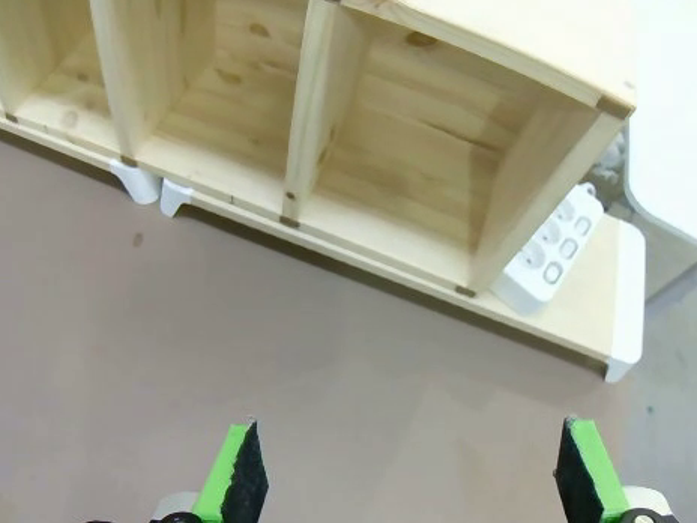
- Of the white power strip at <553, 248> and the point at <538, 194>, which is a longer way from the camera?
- The white power strip at <553, 248>.
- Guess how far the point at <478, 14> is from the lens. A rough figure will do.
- Around 31cm.
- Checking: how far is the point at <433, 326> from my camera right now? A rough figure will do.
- Around 58cm.
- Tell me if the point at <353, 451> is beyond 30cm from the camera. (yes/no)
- Yes.
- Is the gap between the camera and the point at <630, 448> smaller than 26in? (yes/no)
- No.
